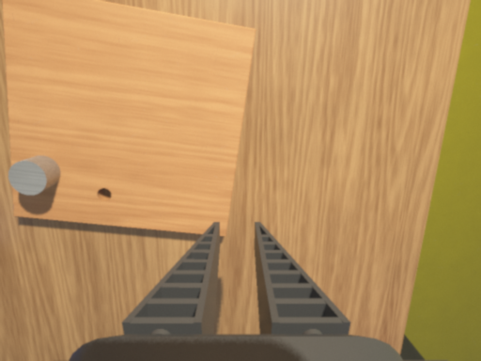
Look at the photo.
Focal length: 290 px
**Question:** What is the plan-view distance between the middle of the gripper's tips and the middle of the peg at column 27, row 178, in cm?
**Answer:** 11.4 centimetres.

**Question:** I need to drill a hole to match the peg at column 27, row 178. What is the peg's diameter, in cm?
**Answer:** 1.9 centimetres.

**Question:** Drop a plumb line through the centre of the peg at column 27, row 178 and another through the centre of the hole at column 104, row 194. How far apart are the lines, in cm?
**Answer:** 3.6 centimetres.

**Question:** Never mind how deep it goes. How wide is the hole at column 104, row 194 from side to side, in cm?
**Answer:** 0.8 centimetres.

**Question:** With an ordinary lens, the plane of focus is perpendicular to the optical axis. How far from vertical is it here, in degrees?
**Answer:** 74°.

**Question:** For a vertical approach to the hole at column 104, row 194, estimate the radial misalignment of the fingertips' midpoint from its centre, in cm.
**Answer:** 7.9 centimetres.

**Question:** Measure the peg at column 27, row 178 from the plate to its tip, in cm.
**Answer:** 1.5 centimetres.

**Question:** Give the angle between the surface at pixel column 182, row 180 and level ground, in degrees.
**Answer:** 0°.

